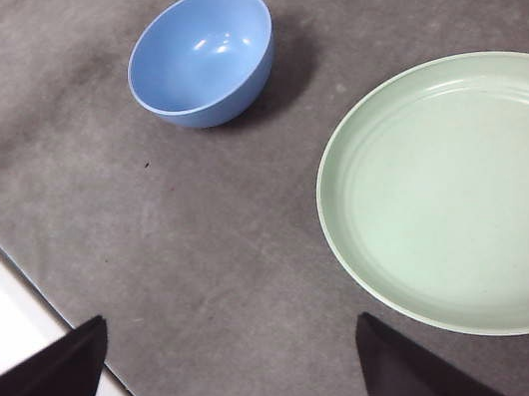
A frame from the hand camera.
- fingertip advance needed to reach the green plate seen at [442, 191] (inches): 7.8
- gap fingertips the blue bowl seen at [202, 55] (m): 0.388
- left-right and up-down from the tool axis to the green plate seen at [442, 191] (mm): right: 147; down: 23
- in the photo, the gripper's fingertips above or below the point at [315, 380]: above
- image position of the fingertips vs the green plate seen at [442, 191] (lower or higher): lower
